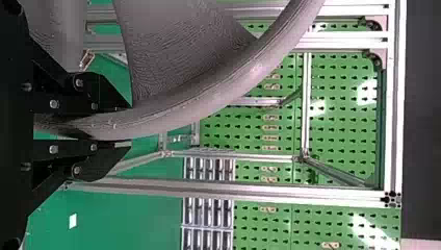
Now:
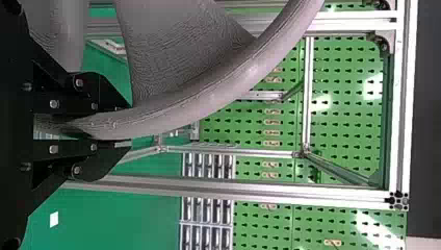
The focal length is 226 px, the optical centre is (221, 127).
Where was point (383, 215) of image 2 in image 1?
[378, 216]
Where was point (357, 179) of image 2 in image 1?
[353, 181]
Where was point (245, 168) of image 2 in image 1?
[245, 172]
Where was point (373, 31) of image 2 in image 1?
[368, 49]
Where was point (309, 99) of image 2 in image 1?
[307, 105]
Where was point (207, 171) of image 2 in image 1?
[208, 175]
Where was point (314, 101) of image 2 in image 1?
[311, 107]
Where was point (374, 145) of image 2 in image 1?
[369, 149]
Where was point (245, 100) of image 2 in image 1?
[245, 106]
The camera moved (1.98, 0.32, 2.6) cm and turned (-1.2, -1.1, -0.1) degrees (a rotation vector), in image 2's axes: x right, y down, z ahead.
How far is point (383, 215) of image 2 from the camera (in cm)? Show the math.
In image 1: (378, 216)
Lens distortion: small
With the camera's turn undone = (378, 216) rotated by (1.2, 1.1, 0.1) degrees = (383, 212)
Parallax in y = 212 − 215 = -3 px, too small to triangulate
Depth by eye ≈ 101.3 cm
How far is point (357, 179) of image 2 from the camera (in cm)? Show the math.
In image 1: (353, 181)
Lens distortion: small
With the camera's turn undone = (353, 181) rotated by (1.2, 1.1, 0.1) degrees = (358, 177)
Parallax in y = 177 − 179 = -2 px, too small to triangulate
Depth by eye ≈ 29.5 cm
